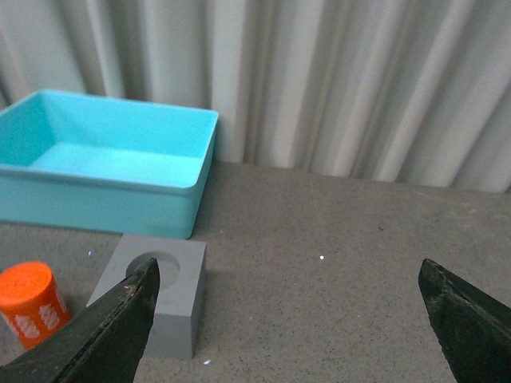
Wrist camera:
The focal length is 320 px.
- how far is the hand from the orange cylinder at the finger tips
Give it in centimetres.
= 26.6
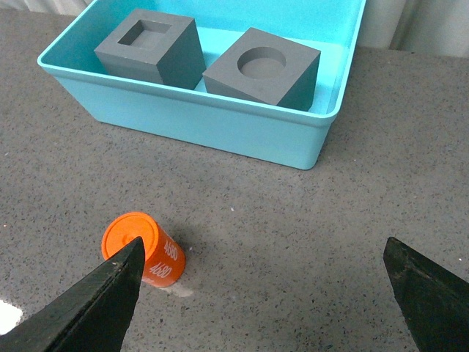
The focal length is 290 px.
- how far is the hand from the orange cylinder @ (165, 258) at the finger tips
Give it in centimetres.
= 15.4
